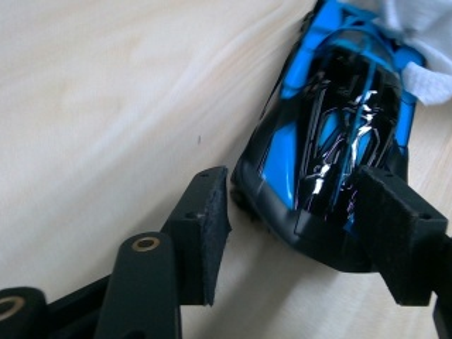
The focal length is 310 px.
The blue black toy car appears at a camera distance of 11.8 cm.
